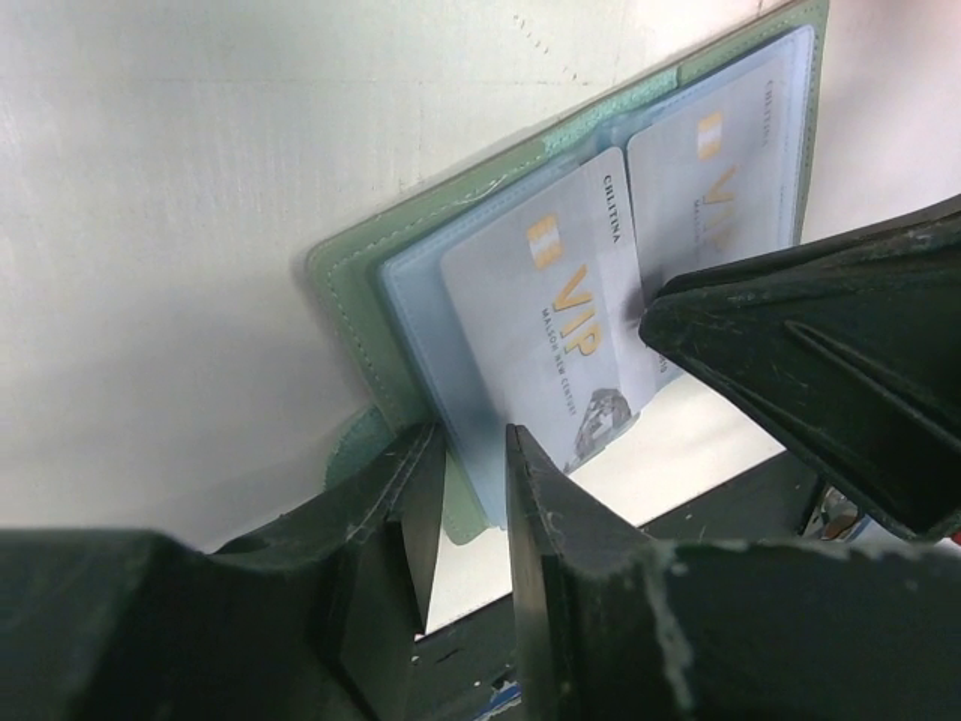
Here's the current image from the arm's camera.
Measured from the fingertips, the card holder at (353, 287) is 4.9 cm away.
